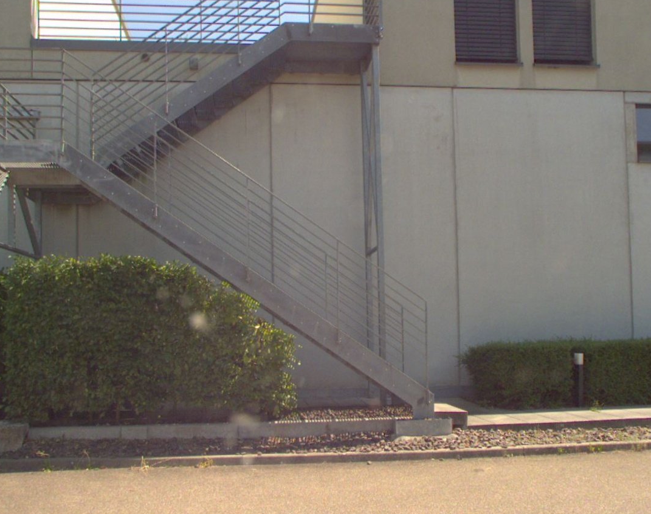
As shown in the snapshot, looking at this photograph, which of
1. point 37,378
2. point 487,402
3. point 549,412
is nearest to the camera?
point 37,378

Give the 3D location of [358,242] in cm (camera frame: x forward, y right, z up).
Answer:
(917, 47, 20)

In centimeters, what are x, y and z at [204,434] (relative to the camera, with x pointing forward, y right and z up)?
(639, -137, -196)

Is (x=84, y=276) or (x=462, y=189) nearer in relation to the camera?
(x=84, y=276)

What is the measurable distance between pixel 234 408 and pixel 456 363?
13.0ft

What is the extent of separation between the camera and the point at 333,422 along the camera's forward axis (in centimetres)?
661

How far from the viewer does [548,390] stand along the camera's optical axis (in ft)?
27.3

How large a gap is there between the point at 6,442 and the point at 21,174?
3389 millimetres

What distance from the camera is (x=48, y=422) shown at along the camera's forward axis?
6753mm

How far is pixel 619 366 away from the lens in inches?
325

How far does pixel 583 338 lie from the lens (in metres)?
9.17

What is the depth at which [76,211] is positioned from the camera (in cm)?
865

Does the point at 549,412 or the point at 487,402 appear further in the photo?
the point at 487,402

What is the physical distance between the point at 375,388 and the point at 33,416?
4843mm

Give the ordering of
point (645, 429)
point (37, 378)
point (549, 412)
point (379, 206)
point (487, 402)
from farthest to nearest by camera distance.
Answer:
point (379, 206), point (487, 402), point (549, 412), point (645, 429), point (37, 378)

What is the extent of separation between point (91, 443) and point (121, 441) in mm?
328

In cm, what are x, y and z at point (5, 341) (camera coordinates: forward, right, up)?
(681, -385, -99)

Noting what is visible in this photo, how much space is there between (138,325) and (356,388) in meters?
3.78

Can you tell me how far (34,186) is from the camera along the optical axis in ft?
24.9

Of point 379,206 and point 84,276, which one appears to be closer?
point 84,276

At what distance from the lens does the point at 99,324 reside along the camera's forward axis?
6.29 metres

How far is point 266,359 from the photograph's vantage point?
6583 millimetres

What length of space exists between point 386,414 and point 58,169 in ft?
16.8
